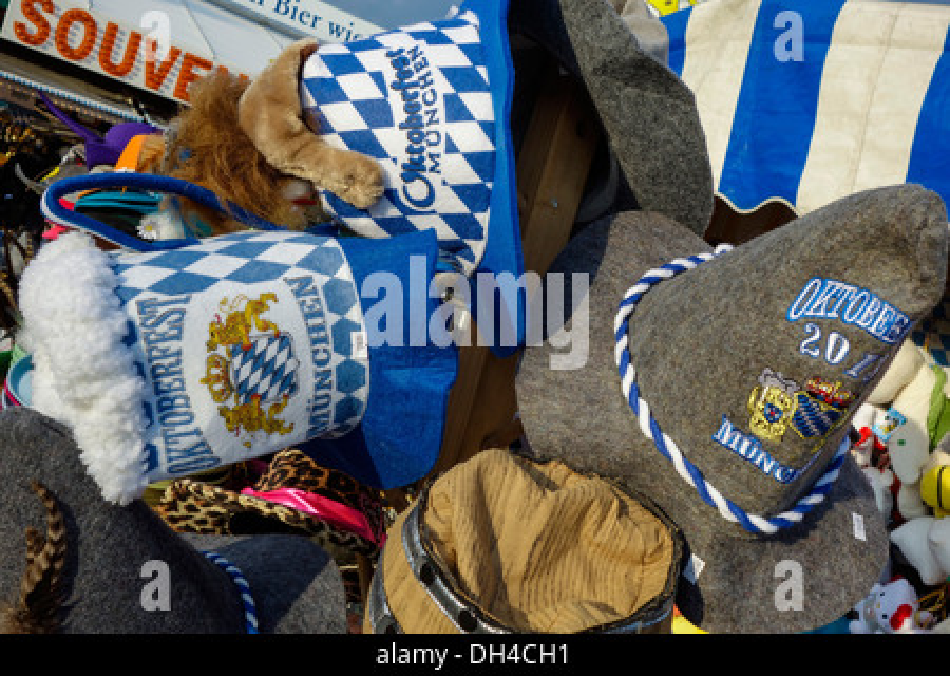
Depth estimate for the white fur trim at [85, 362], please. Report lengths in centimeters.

50.7 centimeters

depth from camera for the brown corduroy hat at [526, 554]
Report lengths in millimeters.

542 millimeters

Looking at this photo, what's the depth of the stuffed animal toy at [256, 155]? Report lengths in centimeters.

68.4 centimeters

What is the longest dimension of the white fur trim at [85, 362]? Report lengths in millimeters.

180 millimeters

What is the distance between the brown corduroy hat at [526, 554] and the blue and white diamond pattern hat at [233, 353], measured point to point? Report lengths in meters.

0.252 meters

